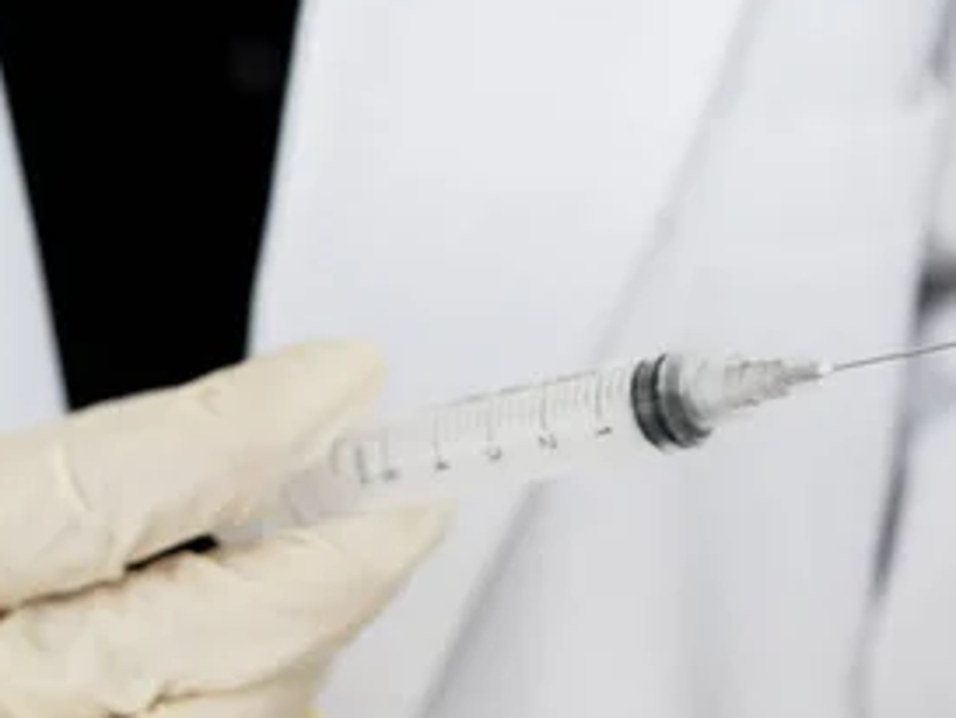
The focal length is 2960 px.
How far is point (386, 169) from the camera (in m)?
0.508
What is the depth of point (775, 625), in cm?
55.8
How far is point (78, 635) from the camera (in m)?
0.451
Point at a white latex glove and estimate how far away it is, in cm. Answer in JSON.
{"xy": [43, 653], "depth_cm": 44.8}
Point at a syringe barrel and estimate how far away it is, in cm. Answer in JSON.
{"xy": [470, 446], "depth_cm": 46.1}
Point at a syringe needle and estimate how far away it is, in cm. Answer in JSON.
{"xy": [950, 344], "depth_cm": 45.7}
